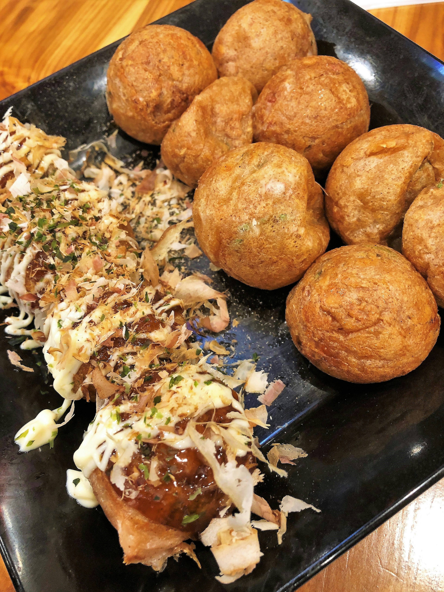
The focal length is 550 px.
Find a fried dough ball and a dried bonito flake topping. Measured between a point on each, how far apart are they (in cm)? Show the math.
Fried dough ball: at (363, 314), depth: about 14.8 cm
Dried bonito flake topping: at (285, 454), depth: about 16.0 cm
Gap in the image plane: about 4.6 cm
Depth gap = 16.0 - 14.8 = 1.2 cm
Distance = sqrt(gap in the image plane^2 + depth gap^2) = sqrt(4.6^2 + 1.2^2) = 4.8 cm
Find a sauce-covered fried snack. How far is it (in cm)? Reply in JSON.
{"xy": [173, 466], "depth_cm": 13.5}
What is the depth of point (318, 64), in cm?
17.4
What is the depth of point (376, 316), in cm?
14.7
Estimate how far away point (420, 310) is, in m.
0.150
